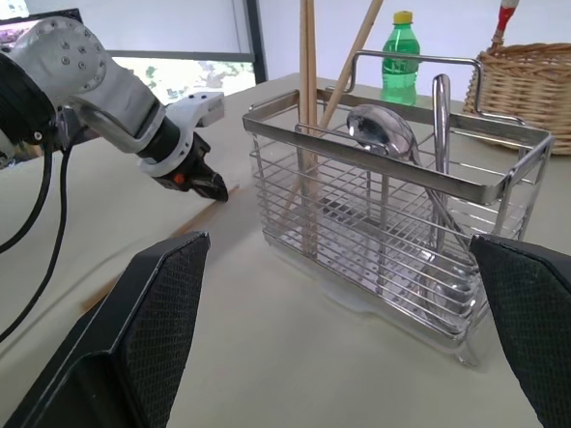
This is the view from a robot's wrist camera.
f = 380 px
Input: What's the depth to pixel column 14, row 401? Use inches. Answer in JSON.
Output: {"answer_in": 11.1}
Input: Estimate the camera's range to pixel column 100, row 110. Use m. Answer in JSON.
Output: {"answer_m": 0.310}
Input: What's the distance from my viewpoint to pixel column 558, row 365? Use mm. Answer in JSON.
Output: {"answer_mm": 68}
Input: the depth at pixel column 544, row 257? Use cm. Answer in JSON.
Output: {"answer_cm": 7.6}
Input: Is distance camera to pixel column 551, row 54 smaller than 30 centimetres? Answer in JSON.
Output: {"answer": false}
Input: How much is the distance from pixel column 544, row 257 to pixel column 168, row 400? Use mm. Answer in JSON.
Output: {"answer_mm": 78}
